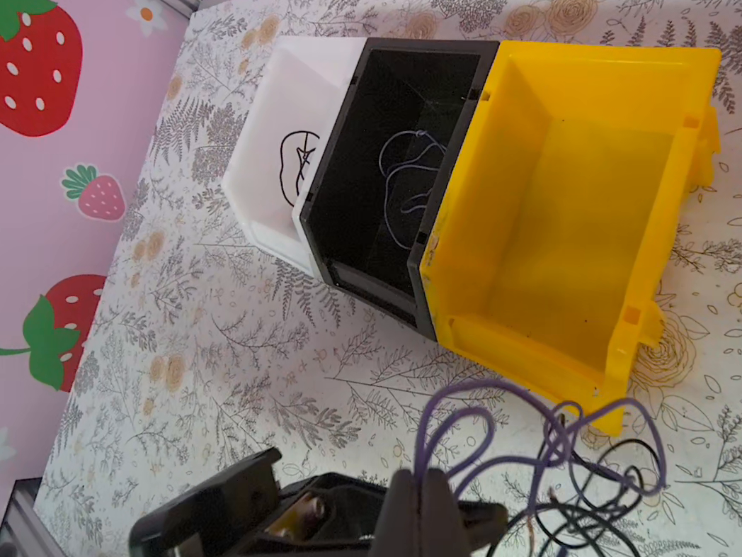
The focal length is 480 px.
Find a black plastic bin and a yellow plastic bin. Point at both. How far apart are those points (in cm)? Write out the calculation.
Black plastic bin: at (369, 207), depth ~ 39.7 cm
Yellow plastic bin: at (592, 142), depth ~ 32.3 cm
Difference in the image plane ~ 16.3 cm
Depth difference = 39.7 - 32.3 = 7.4 cm
Distance = sqrt(difference in the image plane**2 + depth difference**2) = sqrt(16.3**2 + 7.4**2) = 17.9 cm
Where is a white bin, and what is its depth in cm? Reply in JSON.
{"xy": [299, 98], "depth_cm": 45.8}
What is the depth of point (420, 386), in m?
0.355
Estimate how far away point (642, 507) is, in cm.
25.8
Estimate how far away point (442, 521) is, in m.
0.078
